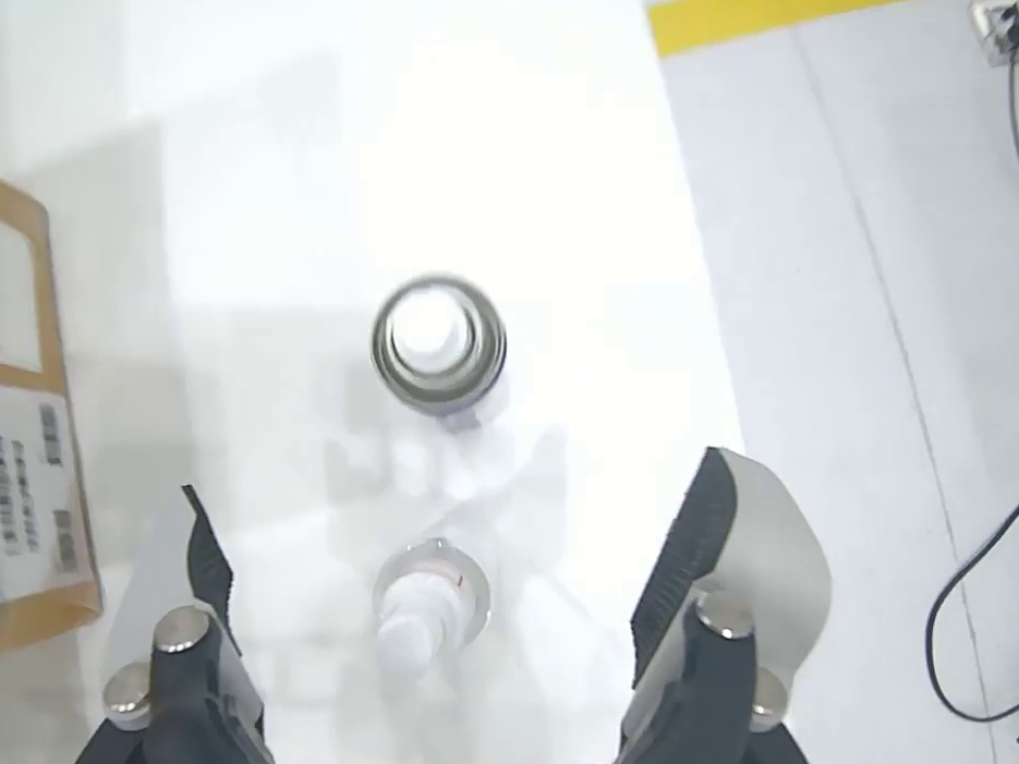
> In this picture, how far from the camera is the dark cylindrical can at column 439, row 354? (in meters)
0.159 meters
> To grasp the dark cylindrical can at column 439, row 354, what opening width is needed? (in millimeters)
44 millimeters
